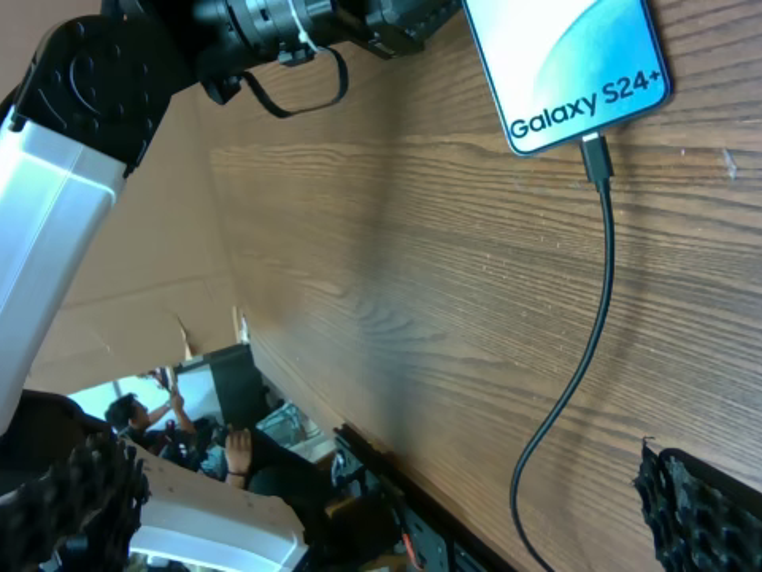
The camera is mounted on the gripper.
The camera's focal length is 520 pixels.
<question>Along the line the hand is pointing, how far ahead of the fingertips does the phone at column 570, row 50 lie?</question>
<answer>Close to 194mm.</answer>
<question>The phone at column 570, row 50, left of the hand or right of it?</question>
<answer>I'm going with right.</answer>
